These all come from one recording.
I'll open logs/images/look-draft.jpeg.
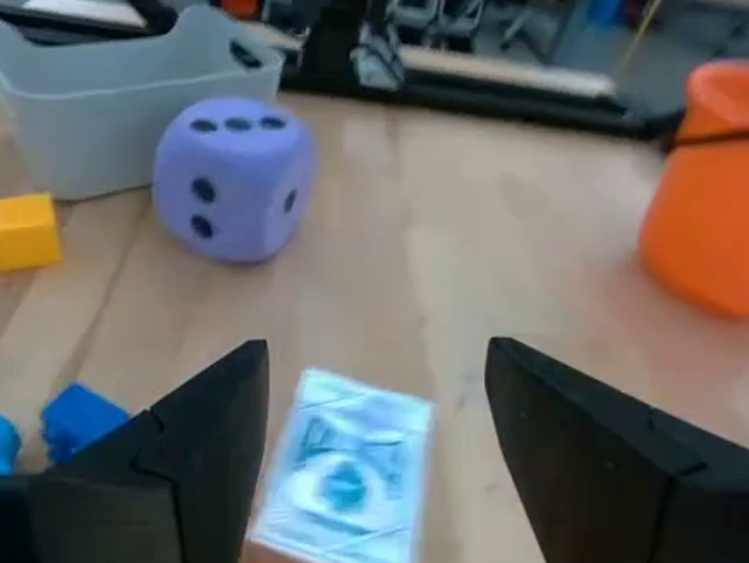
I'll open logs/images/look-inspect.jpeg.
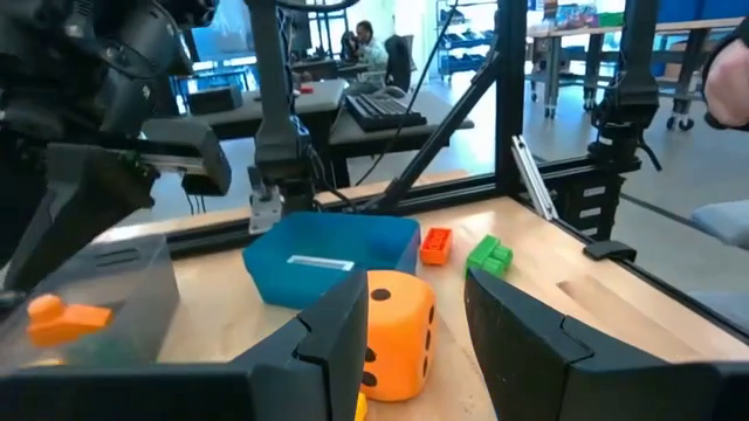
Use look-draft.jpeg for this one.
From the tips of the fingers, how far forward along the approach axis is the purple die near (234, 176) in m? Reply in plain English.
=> Roughly 0.219 m ahead of the tips.
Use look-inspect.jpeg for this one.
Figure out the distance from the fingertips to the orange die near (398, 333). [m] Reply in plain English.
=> 0.184 m in a straight line.
